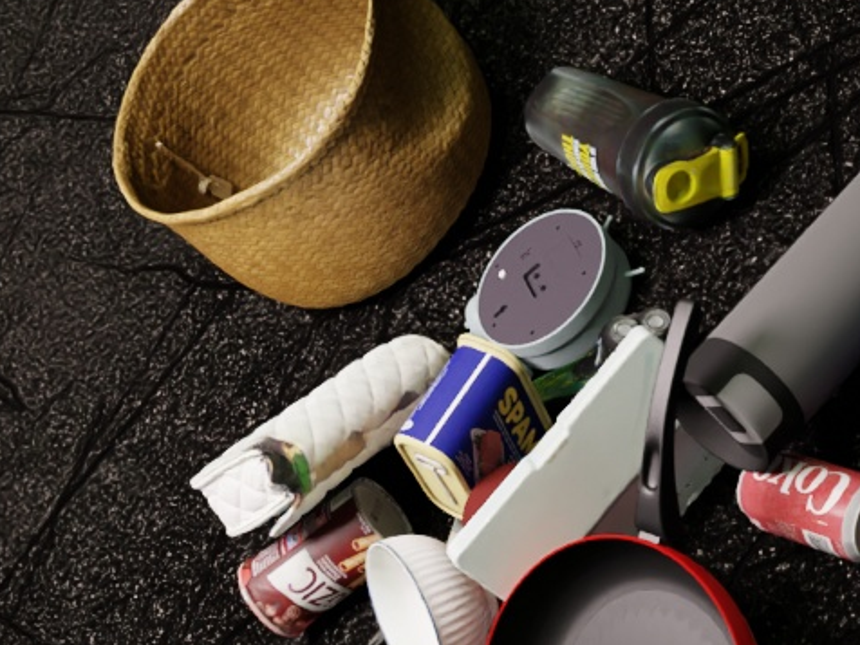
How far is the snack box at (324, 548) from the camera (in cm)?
127.9
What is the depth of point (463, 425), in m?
1.166
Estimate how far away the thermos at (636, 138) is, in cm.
127.7
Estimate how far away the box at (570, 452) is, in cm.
109.2
